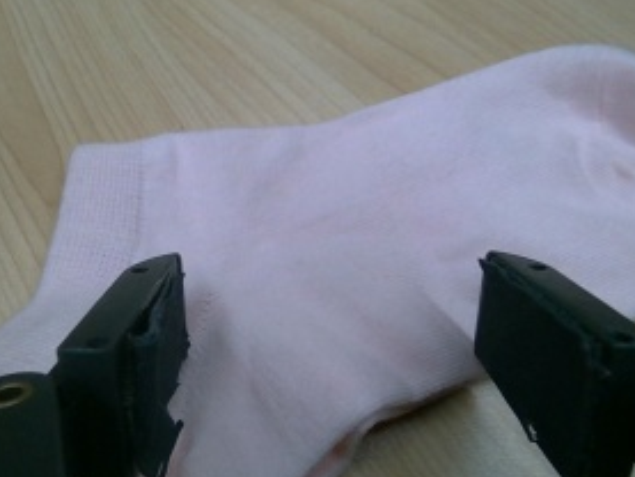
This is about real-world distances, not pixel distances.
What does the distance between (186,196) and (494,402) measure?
0.267 feet

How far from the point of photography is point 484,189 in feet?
0.40

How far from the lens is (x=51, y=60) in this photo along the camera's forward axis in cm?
15.3

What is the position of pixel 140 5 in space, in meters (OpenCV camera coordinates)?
(-0.060, -0.080, 0.168)

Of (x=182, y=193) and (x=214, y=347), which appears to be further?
(x=182, y=193)

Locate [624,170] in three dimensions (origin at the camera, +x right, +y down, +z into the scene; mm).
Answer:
(76, -17, 128)

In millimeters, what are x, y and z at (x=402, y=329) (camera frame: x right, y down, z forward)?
(16, 17, 96)

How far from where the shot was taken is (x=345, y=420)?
99 mm

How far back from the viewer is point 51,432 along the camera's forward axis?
5.1 cm

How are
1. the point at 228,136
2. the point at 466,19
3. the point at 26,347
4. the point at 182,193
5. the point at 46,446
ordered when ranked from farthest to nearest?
the point at 466,19, the point at 228,136, the point at 182,193, the point at 26,347, the point at 46,446

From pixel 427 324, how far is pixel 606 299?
3.9 centimetres

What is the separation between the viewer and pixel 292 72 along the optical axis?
15.7 cm

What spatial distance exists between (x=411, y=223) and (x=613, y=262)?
0.142 feet

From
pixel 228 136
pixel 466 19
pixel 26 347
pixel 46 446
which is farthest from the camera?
pixel 466 19

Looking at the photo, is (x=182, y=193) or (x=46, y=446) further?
(x=182, y=193)

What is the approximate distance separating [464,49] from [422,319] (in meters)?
0.11

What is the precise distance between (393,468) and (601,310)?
54 mm

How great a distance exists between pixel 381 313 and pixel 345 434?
1.06 inches

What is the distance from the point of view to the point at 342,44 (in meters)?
0.17

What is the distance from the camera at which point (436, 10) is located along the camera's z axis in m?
0.18

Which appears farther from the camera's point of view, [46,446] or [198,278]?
[198,278]

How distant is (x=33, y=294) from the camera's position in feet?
0.37

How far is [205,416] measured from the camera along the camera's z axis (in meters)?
0.09
